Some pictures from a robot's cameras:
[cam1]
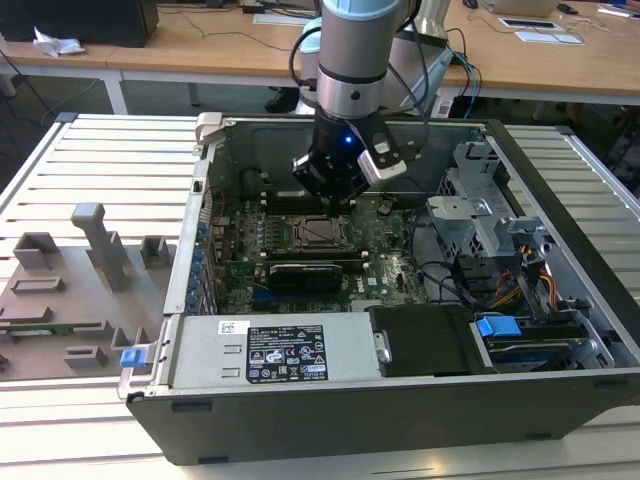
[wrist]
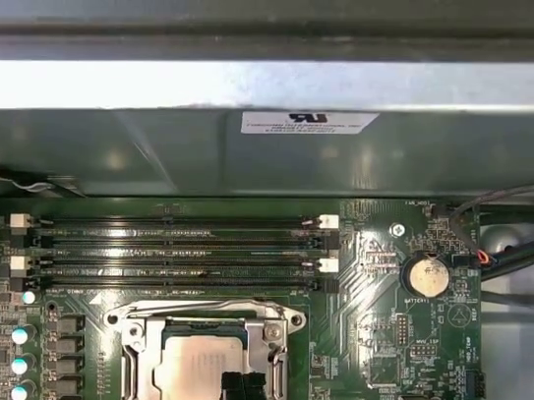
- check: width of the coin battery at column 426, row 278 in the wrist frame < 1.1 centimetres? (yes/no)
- no
